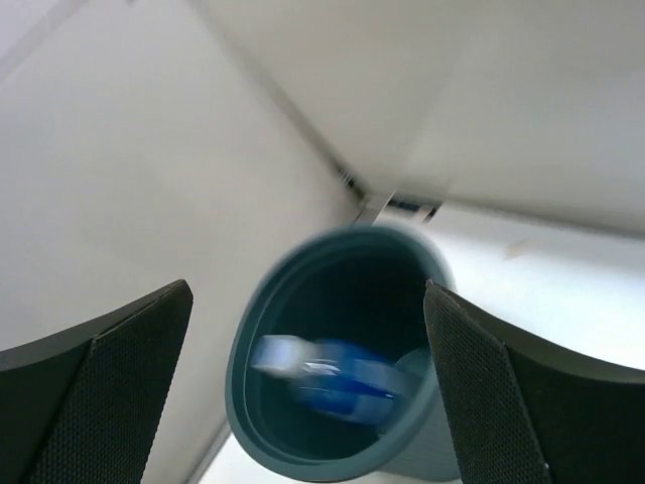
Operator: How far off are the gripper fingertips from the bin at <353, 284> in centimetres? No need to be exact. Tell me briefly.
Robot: My estimate: 31 centimeters.
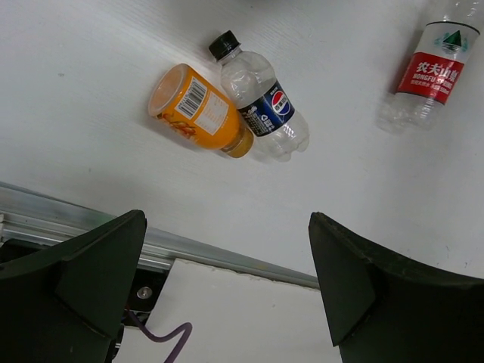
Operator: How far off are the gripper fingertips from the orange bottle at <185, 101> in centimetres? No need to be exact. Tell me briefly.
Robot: My estimate: 16 centimeters.
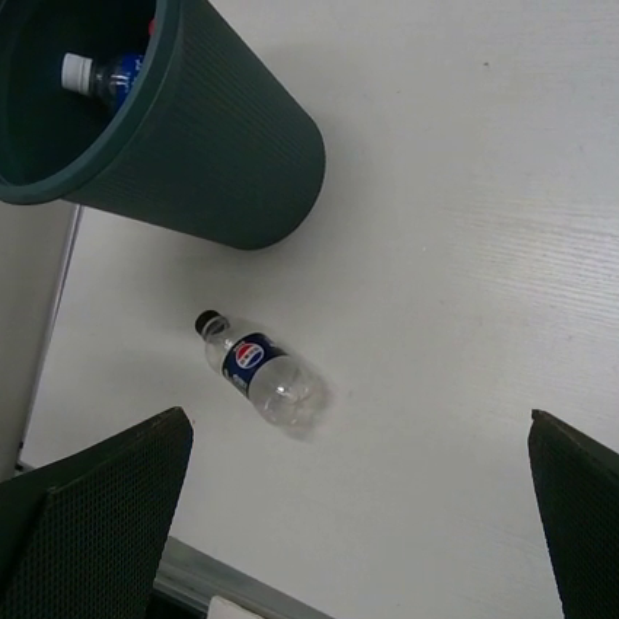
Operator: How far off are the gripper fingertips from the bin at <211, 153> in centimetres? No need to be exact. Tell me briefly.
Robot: My estimate: 36 centimeters.
